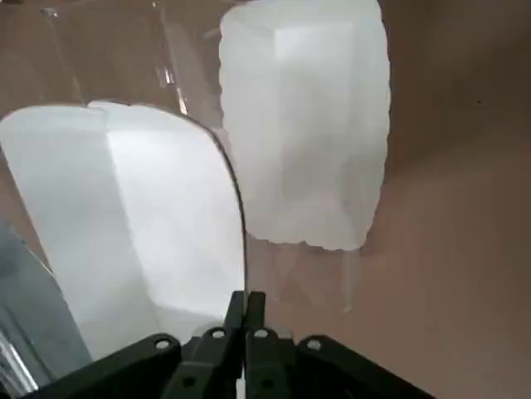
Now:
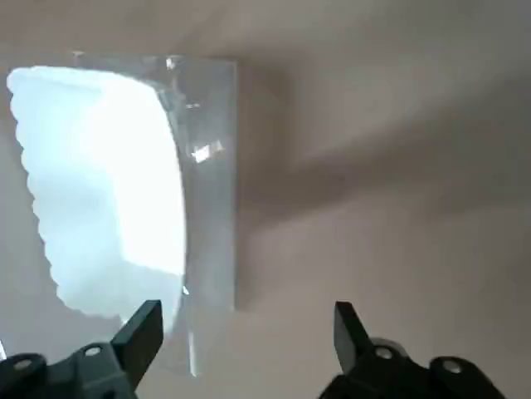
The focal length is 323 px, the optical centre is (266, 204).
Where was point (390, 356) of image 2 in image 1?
on the gripper
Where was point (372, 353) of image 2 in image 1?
on the gripper
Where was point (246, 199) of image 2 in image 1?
hidden
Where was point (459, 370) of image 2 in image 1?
on the gripper
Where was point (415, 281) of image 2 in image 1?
out of view
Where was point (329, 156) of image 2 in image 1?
[467, 81]
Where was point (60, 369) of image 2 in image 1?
on the gripper
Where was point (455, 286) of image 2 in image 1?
out of view
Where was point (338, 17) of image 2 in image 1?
out of view
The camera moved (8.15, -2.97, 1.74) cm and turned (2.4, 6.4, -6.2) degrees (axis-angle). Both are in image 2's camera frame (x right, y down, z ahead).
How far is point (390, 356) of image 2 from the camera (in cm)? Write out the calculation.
Same point in image 1: it moves with the camera, so can't triangulate
Depth by eye ≈ 9.6 cm
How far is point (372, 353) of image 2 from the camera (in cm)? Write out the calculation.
Same point in image 1: it moves with the camera, so can't triangulate
Depth by eye ≈ 9.8 cm
